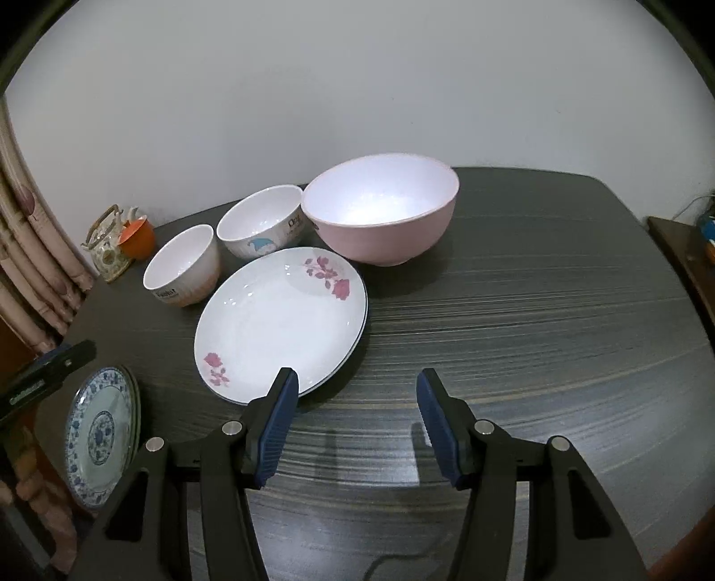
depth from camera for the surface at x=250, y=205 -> 32.9 centimeters
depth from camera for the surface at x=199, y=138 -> 37.7 centimeters
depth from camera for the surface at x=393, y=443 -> 17.1 centimeters
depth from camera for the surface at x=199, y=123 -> 35.3 centimeters
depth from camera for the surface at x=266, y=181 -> 45.1 centimeters
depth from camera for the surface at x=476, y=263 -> 26.0 centimeters
